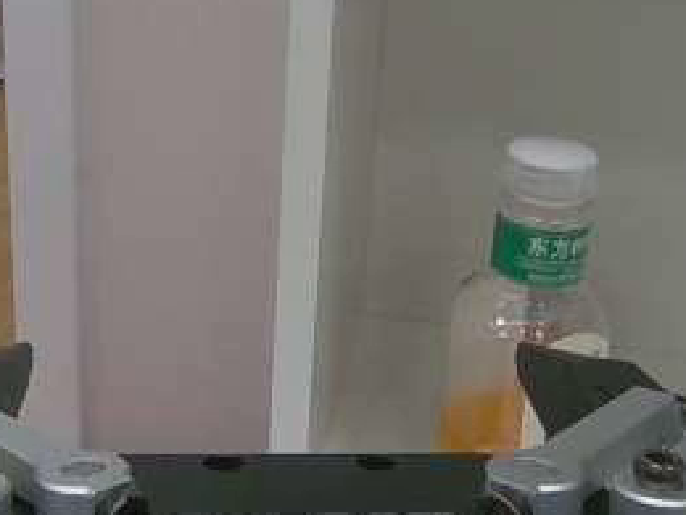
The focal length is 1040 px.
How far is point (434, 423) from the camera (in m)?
0.60
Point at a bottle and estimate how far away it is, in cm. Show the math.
Pixel: (531, 297)
Endpoints: (461, 290), (595, 303)
Apparent size = sqrt((595 - 461)^2 + (303 - 290)^2) = 135 px
Physical size: about 5.8 cm
Distance from the camera = focal length * physical size / apparent size = 1040 * 5.8 / 135 = 44.7 cm
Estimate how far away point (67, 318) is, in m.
0.78
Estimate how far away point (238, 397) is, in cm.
79.0
